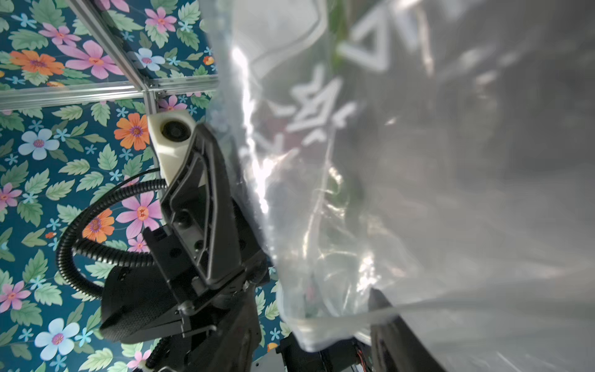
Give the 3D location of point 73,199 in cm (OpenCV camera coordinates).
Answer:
(-68.7, 5.0, 61.3)

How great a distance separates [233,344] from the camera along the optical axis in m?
0.069

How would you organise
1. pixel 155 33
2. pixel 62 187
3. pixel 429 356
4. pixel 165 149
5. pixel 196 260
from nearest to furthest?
pixel 429 356
pixel 196 260
pixel 165 149
pixel 155 33
pixel 62 187

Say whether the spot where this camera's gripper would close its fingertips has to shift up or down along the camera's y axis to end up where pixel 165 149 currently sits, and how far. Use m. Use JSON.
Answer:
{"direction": "up", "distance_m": 0.074}

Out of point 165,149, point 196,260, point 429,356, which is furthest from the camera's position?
point 165,149

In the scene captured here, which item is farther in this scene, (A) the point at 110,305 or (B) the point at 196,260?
(A) the point at 110,305

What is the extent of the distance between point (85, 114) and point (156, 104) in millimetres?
202

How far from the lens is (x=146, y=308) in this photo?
167 millimetres

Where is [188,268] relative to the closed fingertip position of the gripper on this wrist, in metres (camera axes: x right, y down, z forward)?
(-0.076, 0.001, 0.037)

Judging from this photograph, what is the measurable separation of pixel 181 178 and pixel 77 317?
2.532 feet

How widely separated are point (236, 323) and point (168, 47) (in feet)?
2.489

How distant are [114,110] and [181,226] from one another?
811mm

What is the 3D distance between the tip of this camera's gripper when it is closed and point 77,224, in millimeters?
218

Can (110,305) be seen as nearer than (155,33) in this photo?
Yes

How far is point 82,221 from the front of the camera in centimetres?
18.4

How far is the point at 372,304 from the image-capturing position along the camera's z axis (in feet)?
0.292

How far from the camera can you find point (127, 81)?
0.668 m

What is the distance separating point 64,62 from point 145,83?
170 mm

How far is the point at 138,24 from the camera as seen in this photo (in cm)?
51.5

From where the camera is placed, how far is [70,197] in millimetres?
612

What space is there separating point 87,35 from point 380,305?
80.0cm

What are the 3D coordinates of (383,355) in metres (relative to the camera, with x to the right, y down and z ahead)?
(0.029, 0.062, 0.079)

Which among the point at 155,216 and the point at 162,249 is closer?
the point at 162,249

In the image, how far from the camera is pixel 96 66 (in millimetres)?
589

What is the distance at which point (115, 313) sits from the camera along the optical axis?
0.533 feet

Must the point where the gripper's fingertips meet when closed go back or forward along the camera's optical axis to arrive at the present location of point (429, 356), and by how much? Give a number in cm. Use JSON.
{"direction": "back", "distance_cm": 3.5}

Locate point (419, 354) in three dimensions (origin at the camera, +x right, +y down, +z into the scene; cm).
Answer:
(3.3, 4.7, 6.1)
